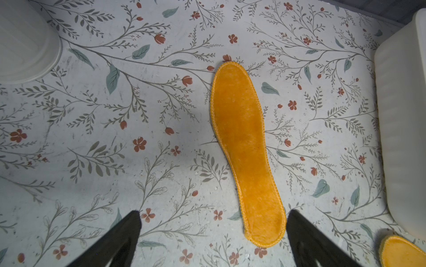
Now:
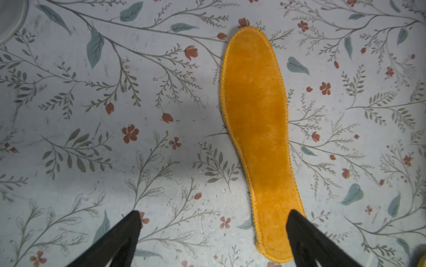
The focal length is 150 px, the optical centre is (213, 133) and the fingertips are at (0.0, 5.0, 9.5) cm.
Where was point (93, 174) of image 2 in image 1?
[109, 177]
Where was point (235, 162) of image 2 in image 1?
[224, 164]
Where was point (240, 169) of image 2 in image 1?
[228, 170]
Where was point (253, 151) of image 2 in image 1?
[238, 155]
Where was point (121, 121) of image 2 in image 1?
[132, 134]
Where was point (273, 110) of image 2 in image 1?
[252, 122]
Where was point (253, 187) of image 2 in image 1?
[239, 183]
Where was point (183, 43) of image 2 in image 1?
[181, 74]
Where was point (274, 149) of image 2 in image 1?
[254, 153]
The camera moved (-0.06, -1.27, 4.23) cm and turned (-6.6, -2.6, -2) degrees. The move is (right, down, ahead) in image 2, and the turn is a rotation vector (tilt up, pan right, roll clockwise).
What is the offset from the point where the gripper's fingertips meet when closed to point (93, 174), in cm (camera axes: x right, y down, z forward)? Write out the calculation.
Match in image 1: (109, 177)
Lens distortion: small
With the camera's turn undone = (109, 177) rotated by (6.6, 2.6, 2) degrees = (120, 154)
Parallax in x = 120 - 93 = 27 px
Pixels from centre = 120 - 213 = -93 px
Depth = (focal length · move right - pixels from centre · move ahead) / parallax = (150 · (-0.06) - (-93) · 4.23) / 27 = (-9 - (-393.39)) / 27 = 384.39 / 27 = 14.2 cm
Right of the camera ≈ -11.3 cm
Down from the camera ≈ 3.6 cm
Offset = (right, down, depth) - fingertips = (-11.3, 3.6, 14.2) - (0.0, 5.0, 9.5) = (-11.3, -1.4, 4.7) cm
Between the fingers? no
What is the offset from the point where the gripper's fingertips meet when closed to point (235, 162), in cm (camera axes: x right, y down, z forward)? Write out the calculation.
Match in image 1: (224, 164)
Lens distortion: small
With the camera's turn undone = (224, 164) rotated by (6.6, 2.6, 2) degrees = (230, 147)
Parallax in y = 147 - 162 = -15 px
Pixels from centre = 147 - 133 = 14 px
Depth = (focal length · move down - pixels from centre · move ahead) / parallax = (150 · (-1.27) - 14 · 4.23) / (-15) = (-190.5 - 59.22) / (-15) = -249.72 / (-15) = 16.6 cm
Right of the camera ≈ 2.5 cm
Down from the camera ≈ 3.0 cm
Offset = (right, down, depth) - fingertips = (2.5, 3.0, 16.6) - (0.0, 5.0, 9.5) = (2.5, -2.0, 7.1) cm
Between the fingers? no
